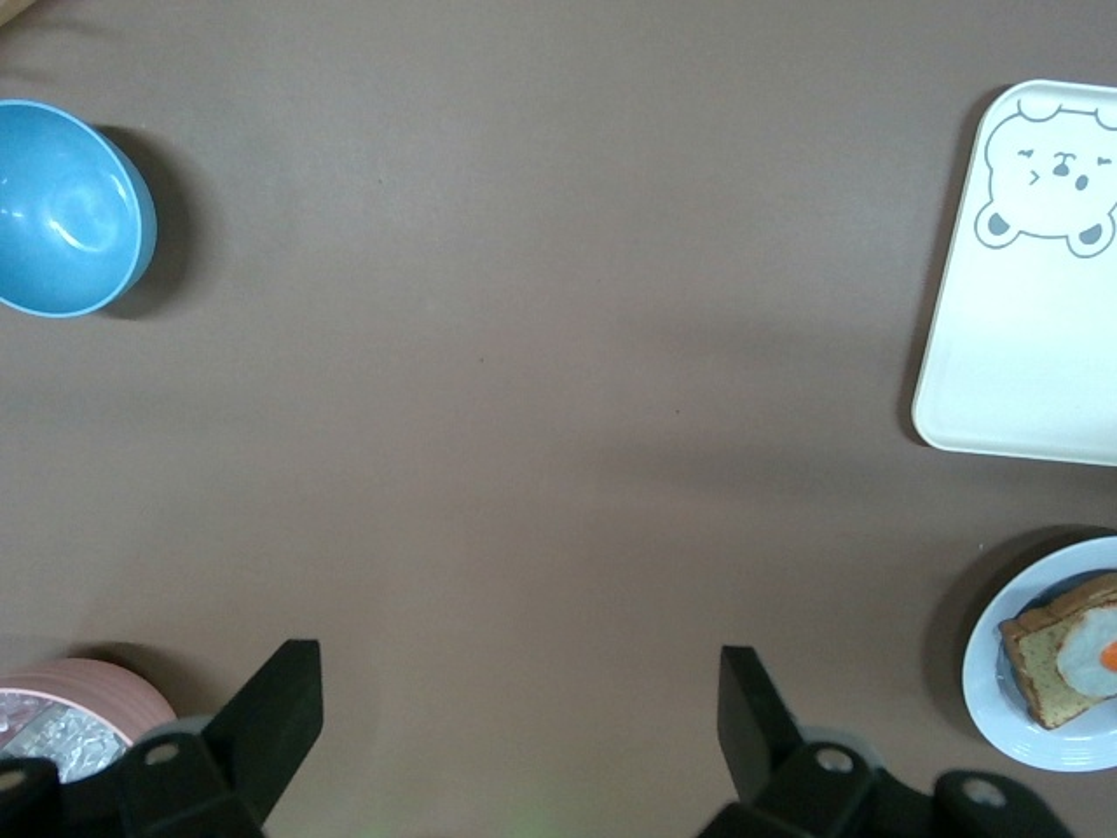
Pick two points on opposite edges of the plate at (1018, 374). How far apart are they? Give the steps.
True size ≈ 27.2 cm
Opposite edges: (1014, 86), (1014, 454)
Apparent size = 454 − 86 = 368 px
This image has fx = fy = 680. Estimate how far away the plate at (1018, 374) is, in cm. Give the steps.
Distance = focal length × true size / apparent size = 680 × 27.2 / 368 = 50.3 cm
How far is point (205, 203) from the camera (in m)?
0.49
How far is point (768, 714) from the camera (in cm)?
12.1
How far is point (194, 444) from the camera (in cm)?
53.3
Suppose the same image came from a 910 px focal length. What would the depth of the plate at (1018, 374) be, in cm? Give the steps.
Distance = focal length × true size / apparent size = 910 × 27.2 / 368 = 67.3 cm
